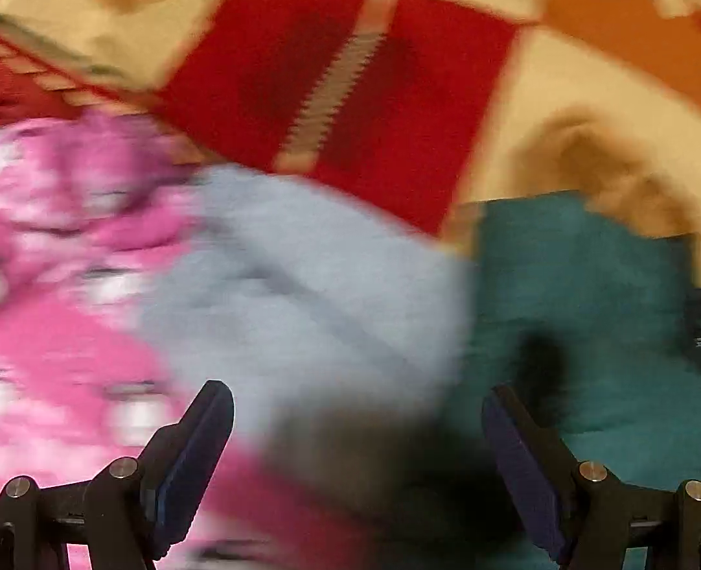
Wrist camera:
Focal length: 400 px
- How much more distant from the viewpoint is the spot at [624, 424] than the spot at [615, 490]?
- The spot at [624, 424] sits 12.2 centimetres further back.
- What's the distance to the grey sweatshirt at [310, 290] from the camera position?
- Around 26.2 centimetres.
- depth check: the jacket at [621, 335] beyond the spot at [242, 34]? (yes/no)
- No
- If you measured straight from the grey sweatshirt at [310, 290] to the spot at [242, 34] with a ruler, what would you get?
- 22.0 centimetres or so.
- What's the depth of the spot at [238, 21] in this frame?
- About 27.1 centimetres from the camera.
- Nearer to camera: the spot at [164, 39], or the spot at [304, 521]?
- Going with the spot at [304, 521].
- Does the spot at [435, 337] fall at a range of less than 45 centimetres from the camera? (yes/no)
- Yes
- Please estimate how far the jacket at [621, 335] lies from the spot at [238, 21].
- The distance is about 36.9 centimetres.
